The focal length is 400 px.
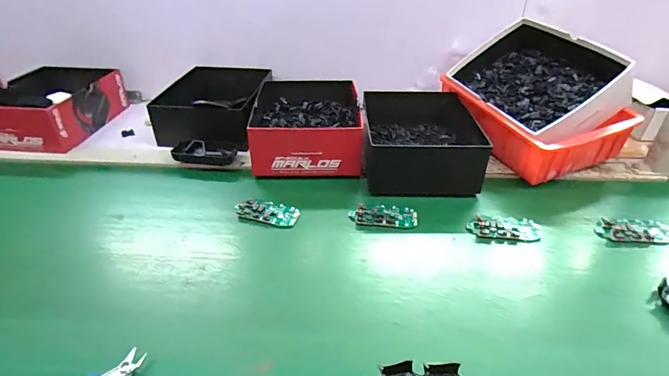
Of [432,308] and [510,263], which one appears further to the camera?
[510,263]

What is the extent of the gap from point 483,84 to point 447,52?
0.509 ft

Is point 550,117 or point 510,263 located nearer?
point 510,263

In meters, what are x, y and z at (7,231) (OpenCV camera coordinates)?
(-0.669, 0.089, 0.805)

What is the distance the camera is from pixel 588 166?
2.283ft

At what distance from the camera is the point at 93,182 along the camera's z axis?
739 mm

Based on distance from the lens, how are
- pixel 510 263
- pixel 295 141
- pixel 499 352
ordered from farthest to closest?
pixel 295 141 > pixel 510 263 > pixel 499 352

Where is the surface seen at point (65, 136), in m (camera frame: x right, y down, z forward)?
(-0.511, -0.098, 0.747)

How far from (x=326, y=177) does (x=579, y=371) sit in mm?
431

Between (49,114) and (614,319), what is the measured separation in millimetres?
911

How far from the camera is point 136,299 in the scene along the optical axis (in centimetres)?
49.5

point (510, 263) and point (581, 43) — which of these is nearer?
point (510, 263)

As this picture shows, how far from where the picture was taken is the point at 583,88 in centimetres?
66.4

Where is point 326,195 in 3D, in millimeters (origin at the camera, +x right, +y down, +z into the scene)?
(-14, 13, 651)

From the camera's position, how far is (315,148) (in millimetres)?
656

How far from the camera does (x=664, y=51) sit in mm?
885

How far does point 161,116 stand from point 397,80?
1.692 ft

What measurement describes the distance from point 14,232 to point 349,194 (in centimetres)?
68.7

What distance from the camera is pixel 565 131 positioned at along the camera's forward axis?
62.7 cm

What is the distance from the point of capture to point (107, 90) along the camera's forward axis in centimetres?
85.5

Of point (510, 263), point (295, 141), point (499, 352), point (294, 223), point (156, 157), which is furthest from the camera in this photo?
point (156, 157)

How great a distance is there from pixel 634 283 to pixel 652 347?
9.3cm

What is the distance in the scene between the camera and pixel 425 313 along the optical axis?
46.5cm
